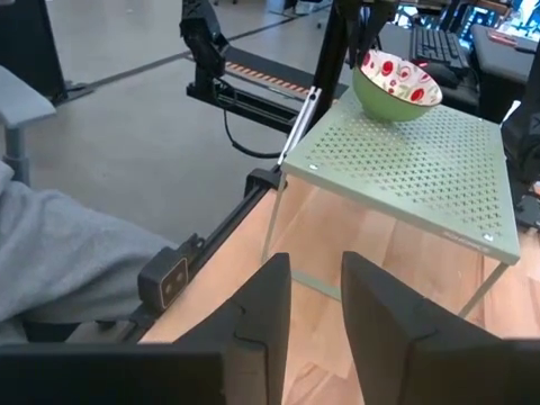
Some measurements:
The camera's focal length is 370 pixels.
the bowl measured width (cm): 10
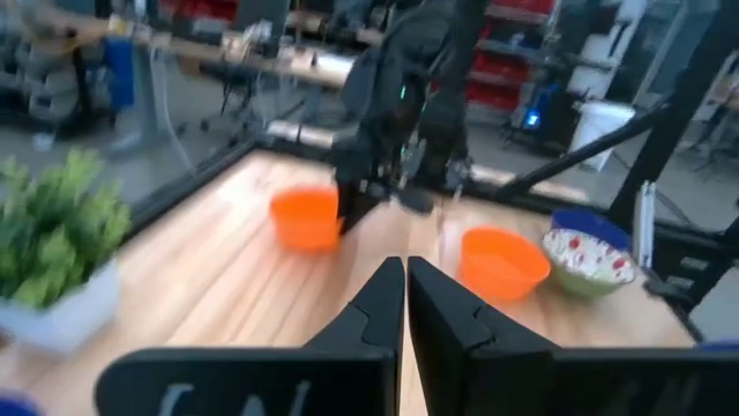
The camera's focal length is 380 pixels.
the orange bowl at 504,264 measured width (cm): 11
